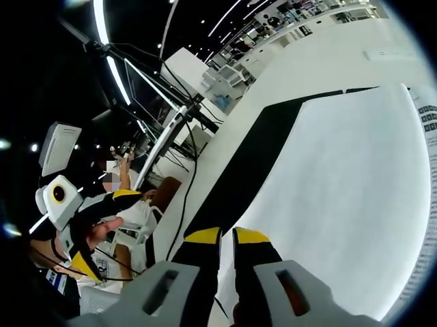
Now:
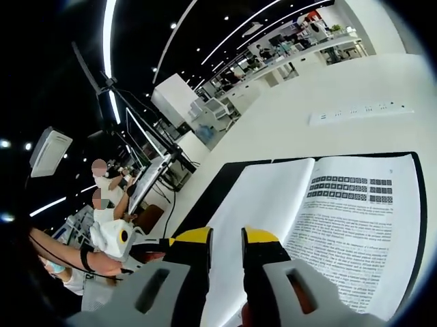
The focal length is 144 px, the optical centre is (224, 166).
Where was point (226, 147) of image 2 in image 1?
[258, 94]
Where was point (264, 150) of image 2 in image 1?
[322, 84]
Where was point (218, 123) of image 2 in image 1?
[233, 91]
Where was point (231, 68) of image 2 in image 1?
[239, 38]
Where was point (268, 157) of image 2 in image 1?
[334, 89]
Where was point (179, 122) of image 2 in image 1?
[192, 94]
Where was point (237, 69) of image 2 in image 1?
[246, 39]
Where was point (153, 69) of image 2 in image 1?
[158, 45]
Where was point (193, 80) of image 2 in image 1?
[202, 53]
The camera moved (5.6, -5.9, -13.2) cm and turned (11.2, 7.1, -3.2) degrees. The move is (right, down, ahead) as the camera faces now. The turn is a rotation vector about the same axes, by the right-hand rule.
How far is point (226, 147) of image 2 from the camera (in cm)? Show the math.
Same point in image 1: (258, 94)
Lens distortion: too large to triangulate
Depth by eye ≈ 56.6 cm
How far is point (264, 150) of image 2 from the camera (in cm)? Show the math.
Same point in image 1: (322, 84)
Lens distortion: too large to triangulate
Depth by eye ≈ 36.1 cm
